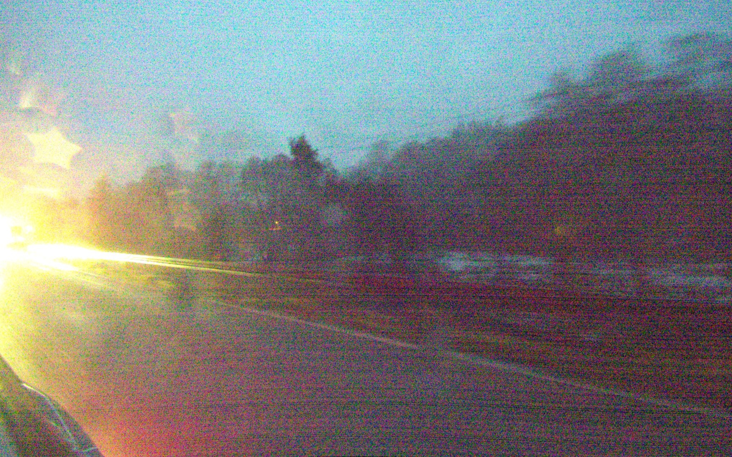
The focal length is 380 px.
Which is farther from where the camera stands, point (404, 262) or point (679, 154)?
point (404, 262)

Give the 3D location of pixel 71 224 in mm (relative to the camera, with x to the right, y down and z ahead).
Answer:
(-47588, -426, 62564)

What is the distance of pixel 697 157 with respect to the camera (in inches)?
852

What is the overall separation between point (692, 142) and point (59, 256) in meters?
40.4

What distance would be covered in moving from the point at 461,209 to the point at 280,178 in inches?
1534

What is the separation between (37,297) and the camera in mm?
9699

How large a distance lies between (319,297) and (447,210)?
52.1ft

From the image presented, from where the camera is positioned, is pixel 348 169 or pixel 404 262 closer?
pixel 404 262

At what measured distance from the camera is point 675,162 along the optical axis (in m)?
25.5

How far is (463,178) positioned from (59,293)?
122 ft

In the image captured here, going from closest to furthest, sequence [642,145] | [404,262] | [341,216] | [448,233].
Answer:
[642,145] → [404,262] → [448,233] → [341,216]

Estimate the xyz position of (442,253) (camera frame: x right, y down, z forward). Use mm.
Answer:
(8176, 2549, 37877)

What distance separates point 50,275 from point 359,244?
1266 inches

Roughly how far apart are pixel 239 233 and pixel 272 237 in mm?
6448

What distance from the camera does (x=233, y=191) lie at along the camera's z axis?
79184 millimetres

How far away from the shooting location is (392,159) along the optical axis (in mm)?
42073

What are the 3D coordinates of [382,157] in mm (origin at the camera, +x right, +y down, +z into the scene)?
(2529, -7580, 42521)

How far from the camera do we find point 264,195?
2788 inches

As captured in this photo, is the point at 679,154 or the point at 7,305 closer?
the point at 7,305

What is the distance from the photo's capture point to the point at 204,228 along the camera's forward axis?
262ft

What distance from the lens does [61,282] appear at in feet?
42.7

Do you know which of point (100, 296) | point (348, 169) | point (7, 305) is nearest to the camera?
point (7, 305)

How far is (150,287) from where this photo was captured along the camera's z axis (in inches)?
440
